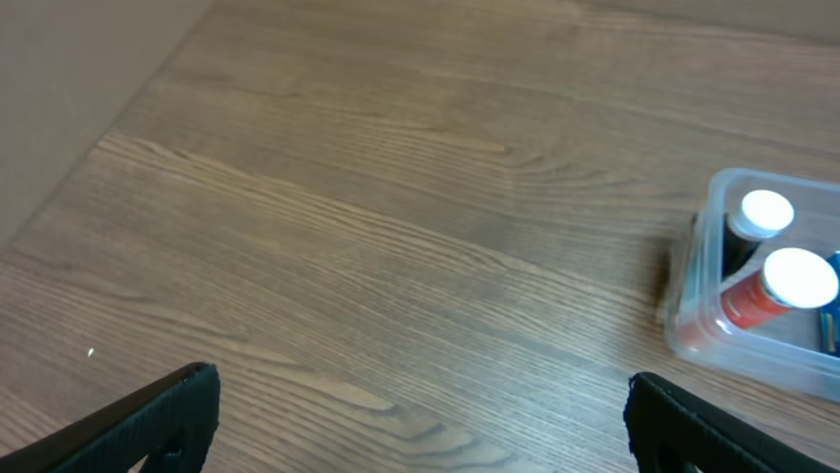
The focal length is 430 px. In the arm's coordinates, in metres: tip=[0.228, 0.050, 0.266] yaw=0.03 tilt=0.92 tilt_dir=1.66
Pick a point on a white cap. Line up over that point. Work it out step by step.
White cap: at (797, 275)
Spot straight below the gripper: (443, 435)
Gap right in the image ≈ 0.197 m
Gap up in the image ≈ 0.076 m
Image right, in the arm's axes = (cos(yaw), sin(yaw)) = (cos(0.03), sin(0.03)) = (1.000, 0.030)
Image up, in the arm's axes = (-sin(yaw), cos(yaw)) = (-0.030, 1.000)
Move = gap right × image right + gap up × image up = 0.197 × (1.000, 0.030) + 0.076 × (-0.030, 1.000) = (0.195, 0.082) m
Goal = tip + move = (0.228, 0.050) + (0.195, 0.082) = (0.423, 0.132) m
Distance to move = √(0.195² + 0.082²) = 0.212 m
Lined up already (within 0.02 m)? 0.212 ≥ 0.02, so no
